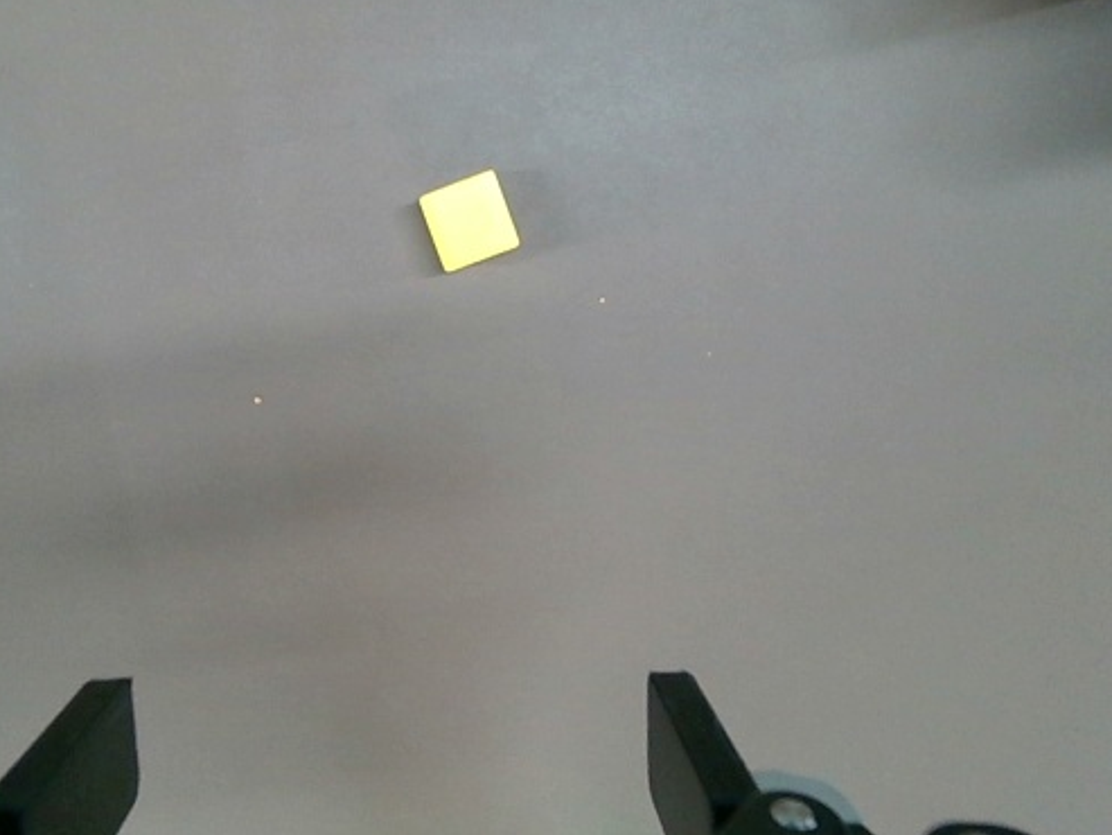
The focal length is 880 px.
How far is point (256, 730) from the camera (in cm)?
65.4
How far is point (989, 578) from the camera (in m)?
0.619
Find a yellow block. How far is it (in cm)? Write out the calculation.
Position in the image: (468, 213)
Opposite edges: (431, 235), (507, 207)
Apparent size = √((507 − 431)² + (235 − 207)²) = 81 px
Real size ≈ 4.9 cm
Depth = focal length × real size / apparent size = 880 × 4.9 / 81 = 53.2 cm
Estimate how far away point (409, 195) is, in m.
0.577
